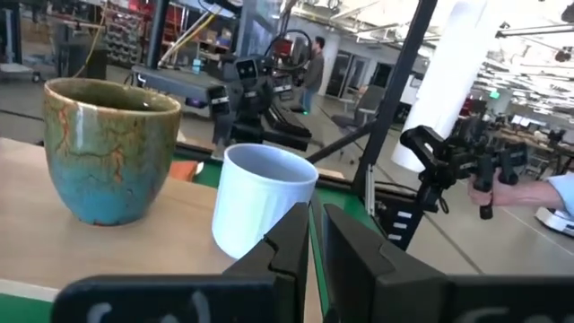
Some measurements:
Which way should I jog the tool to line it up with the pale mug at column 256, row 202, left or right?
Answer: It's left for the pale mug at column 256, row 202.
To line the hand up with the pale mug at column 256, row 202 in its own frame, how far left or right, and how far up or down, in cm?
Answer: Go 4.0 cm to the left and 6.1 cm down.
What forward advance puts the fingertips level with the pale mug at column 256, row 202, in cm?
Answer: Looks like 13.0 cm.
